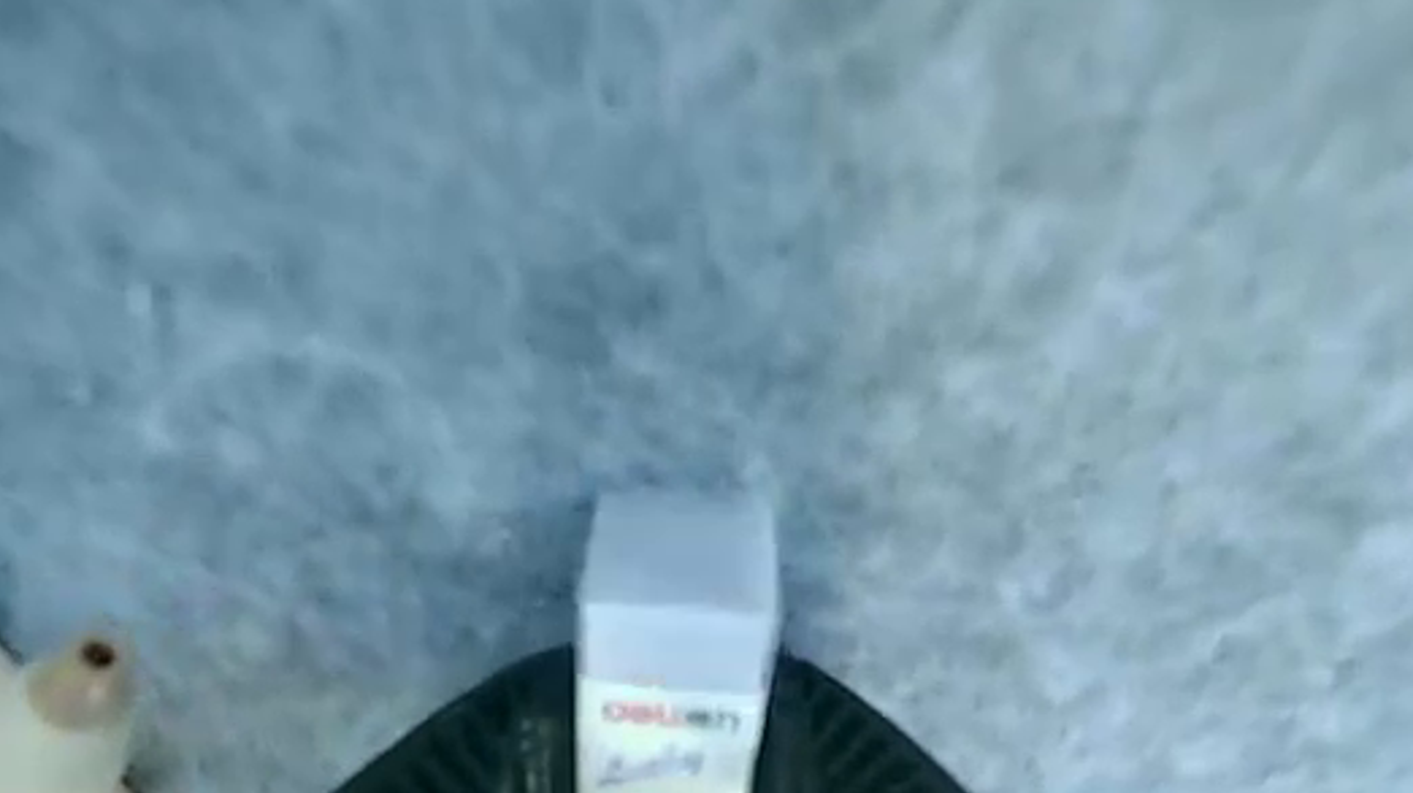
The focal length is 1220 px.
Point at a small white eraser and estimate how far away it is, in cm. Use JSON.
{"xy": [672, 756], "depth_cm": 10.8}
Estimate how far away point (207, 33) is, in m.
0.08
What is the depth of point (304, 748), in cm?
13.3
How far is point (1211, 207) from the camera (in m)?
0.09
